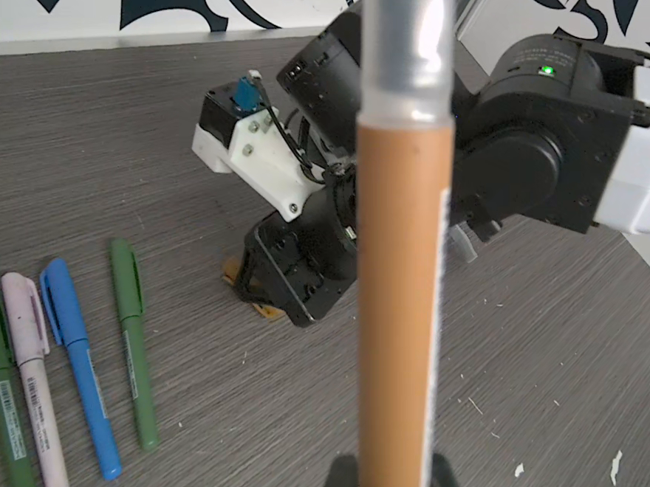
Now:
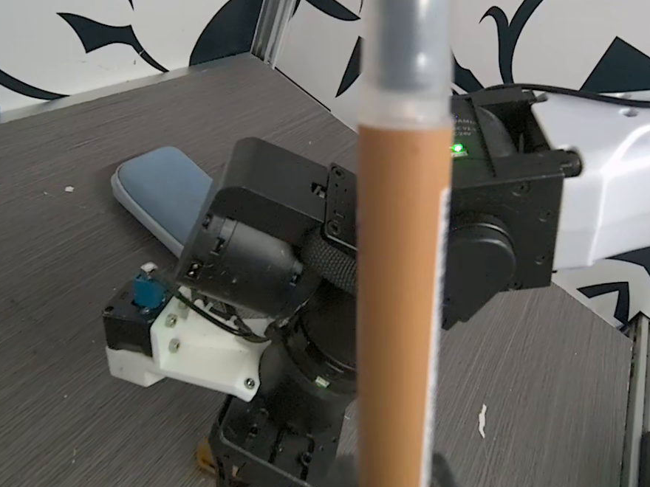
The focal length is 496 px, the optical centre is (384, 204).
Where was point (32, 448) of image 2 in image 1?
[213, 338]
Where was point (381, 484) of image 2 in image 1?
on the gripper
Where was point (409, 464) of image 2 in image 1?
on the gripper
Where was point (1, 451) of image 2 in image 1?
[190, 332]
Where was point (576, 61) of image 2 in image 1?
out of view
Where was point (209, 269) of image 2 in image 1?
moved
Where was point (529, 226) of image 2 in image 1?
moved
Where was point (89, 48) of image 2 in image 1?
out of view
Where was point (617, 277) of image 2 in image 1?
out of view
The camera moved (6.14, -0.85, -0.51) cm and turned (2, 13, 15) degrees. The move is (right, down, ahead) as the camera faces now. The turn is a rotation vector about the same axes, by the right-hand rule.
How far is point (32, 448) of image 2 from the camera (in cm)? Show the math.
Match in image 1: (213, 338)
Lens distortion: small, but non-square pixels can throw off triangulation
Estimated depth ≈ 32.6 cm
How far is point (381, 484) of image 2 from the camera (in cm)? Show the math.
Match in image 1: it moves with the camera, so can't triangulate
Estimated depth ≈ 6.5 cm
